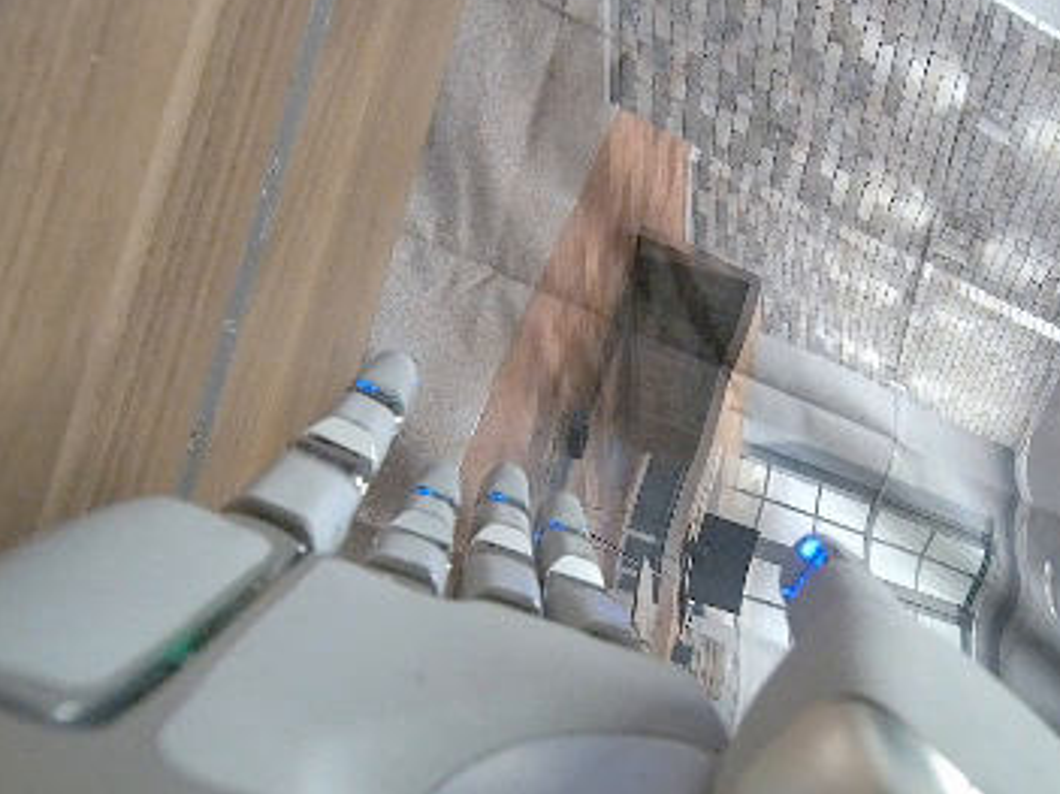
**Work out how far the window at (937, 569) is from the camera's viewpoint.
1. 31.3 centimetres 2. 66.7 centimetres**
2. 66.7 centimetres

